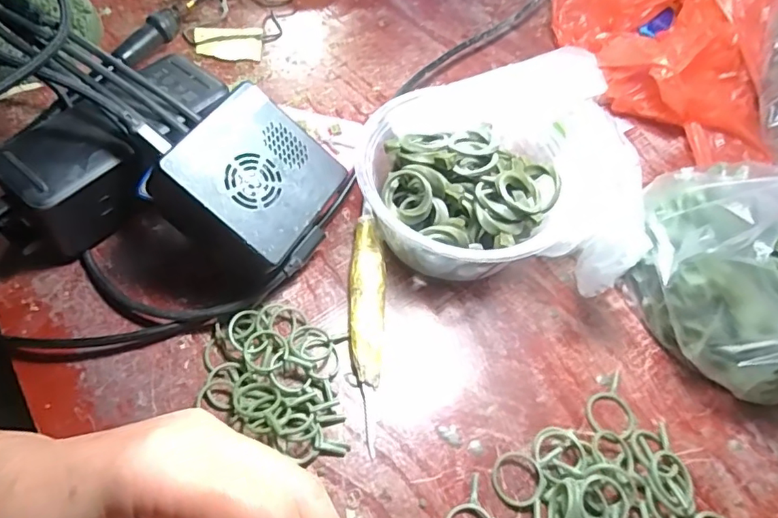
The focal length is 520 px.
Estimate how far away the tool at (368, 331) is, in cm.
28.0
